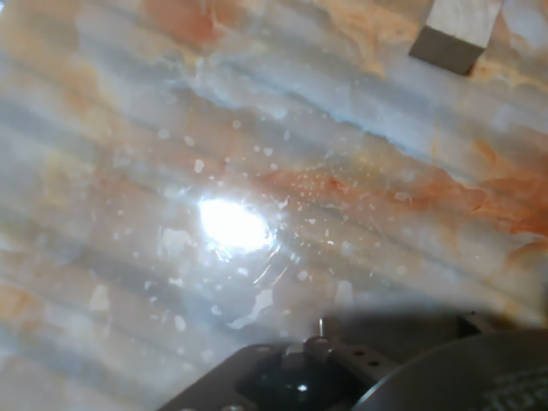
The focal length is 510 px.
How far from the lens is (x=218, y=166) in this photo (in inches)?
9.98

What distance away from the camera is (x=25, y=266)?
0.247m

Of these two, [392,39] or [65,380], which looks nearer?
[65,380]

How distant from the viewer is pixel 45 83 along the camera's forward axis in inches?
10.21

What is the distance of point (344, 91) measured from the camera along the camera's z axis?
0.851 ft

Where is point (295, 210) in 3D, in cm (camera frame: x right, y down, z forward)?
(1.0, 0.2, 25.0)

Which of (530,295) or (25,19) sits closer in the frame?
(530,295)

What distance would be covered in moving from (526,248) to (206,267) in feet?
0.516

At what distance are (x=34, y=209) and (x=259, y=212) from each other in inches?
4.09

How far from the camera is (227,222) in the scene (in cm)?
24.9

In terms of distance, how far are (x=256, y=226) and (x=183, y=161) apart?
4.7 centimetres

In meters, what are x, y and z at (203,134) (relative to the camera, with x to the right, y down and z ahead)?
(-0.034, -0.035, 0.256)

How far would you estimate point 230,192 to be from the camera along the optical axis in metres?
0.252

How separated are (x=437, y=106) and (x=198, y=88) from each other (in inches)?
4.76

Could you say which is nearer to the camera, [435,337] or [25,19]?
[435,337]

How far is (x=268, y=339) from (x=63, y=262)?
0.332 ft

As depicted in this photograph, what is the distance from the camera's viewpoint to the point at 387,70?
261 millimetres

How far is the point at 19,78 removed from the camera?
260 mm

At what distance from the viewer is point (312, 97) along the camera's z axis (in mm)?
259

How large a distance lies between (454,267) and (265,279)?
9.2 cm

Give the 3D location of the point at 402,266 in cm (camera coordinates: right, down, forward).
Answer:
(6.2, 3.0, 24.7)
